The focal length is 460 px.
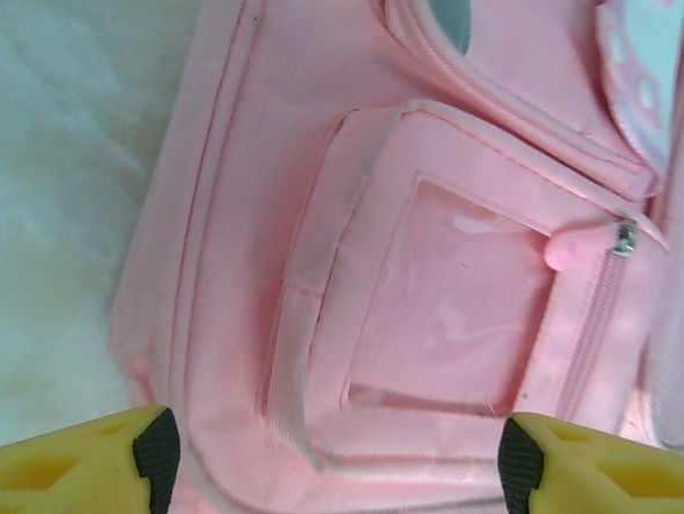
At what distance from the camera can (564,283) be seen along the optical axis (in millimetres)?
177

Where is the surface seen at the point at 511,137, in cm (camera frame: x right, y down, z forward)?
(5.8, -4.1, 15.7)

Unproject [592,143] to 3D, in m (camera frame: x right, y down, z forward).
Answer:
(0.094, -0.043, 0.172)

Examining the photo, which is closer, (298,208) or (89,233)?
(298,208)

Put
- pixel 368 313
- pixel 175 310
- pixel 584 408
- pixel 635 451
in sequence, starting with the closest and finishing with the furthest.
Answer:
pixel 635 451 < pixel 175 310 < pixel 368 313 < pixel 584 408

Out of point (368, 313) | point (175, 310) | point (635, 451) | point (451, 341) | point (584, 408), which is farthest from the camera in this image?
point (584, 408)

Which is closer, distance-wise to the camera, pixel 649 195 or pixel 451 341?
pixel 451 341

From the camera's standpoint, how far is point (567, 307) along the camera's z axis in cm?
17.9

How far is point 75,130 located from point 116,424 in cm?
15.0

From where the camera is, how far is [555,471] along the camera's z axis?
7.2cm

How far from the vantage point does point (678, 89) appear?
0.21 meters

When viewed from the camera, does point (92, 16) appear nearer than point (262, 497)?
No

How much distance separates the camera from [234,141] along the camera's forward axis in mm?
125

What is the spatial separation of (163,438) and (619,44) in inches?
7.87

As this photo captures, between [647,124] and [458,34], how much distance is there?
10.0cm

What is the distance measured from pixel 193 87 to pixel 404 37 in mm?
63

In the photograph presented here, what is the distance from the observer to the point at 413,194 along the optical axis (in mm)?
141

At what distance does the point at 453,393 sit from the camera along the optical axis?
0.16m

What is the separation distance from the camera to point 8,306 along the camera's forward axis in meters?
0.17

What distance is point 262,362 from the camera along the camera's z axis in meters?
0.13

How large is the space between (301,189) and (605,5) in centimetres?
13.6

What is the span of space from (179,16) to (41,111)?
0.240 ft

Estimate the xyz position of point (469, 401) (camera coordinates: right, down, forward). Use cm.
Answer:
(4.6, 5.2, 16.6)
